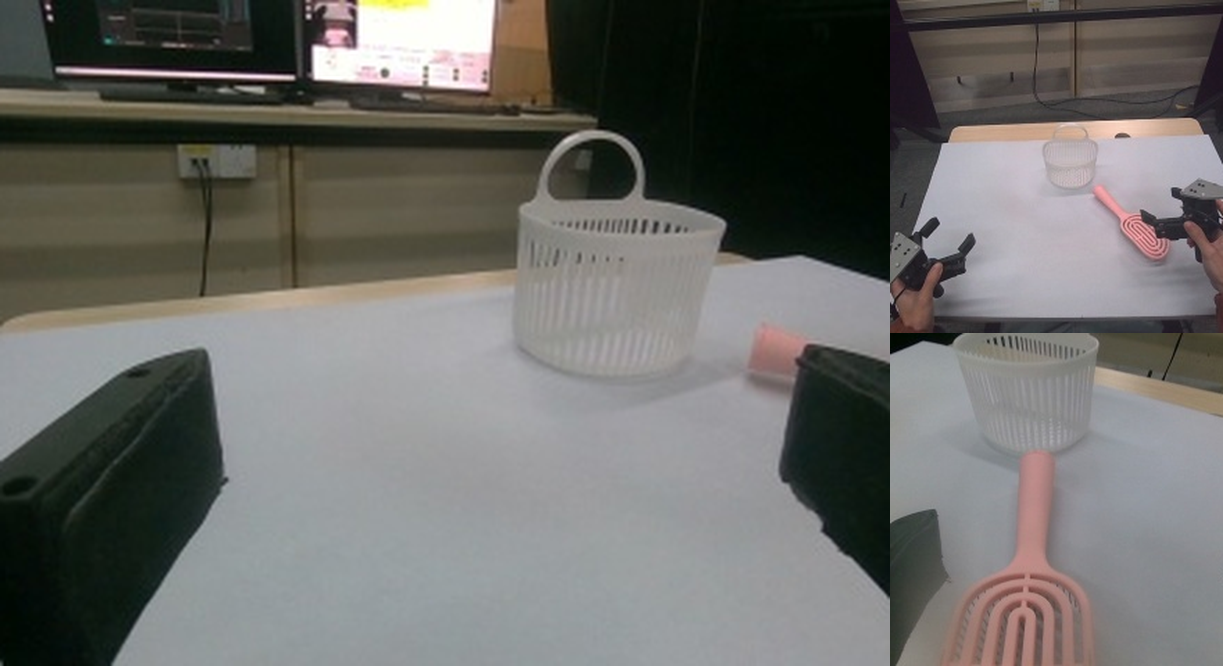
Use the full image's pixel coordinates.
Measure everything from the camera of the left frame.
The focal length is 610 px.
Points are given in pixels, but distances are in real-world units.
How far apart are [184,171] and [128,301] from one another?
0.338 m

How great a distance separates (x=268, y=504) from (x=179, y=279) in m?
1.321

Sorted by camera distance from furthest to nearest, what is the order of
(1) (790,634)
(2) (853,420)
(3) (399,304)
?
(3) (399,304), (1) (790,634), (2) (853,420)

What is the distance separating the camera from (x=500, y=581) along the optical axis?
8.80 inches

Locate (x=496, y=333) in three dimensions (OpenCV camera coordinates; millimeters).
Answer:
(36, 1, 429)

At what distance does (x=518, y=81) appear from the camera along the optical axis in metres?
2.201

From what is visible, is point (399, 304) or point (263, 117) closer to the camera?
point (399, 304)

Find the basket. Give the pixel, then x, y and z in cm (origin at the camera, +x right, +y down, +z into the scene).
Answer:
(608,284), at (9.4, -2.8, 34.9)

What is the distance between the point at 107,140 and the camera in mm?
1246

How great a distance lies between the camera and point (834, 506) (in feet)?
0.264

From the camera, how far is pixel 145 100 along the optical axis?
1.386 m

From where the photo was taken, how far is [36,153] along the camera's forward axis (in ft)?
3.969

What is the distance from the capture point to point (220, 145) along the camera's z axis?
4.371 ft

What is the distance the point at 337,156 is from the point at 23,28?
4.732ft

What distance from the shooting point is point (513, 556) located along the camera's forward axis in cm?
23.6

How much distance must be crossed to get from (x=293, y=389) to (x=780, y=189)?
4.408 ft

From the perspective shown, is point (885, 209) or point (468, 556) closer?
point (468, 556)

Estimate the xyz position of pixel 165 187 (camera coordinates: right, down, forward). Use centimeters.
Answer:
(-62.5, -32.6, 133.9)
